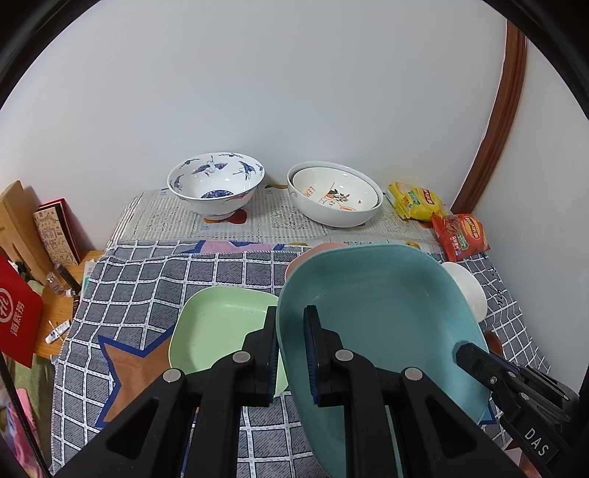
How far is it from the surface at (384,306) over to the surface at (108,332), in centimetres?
Roughly 31.7 centimetres in a straight line.
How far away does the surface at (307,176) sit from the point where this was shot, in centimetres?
47.8 centimetres.
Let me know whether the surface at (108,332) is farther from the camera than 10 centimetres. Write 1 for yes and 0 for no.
1
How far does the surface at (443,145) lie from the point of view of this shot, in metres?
The camera is 0.483 metres from the surface at (443,145).
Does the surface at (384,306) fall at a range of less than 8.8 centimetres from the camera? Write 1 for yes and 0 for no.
0
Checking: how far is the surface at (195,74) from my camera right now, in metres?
Roughly 0.307 metres.
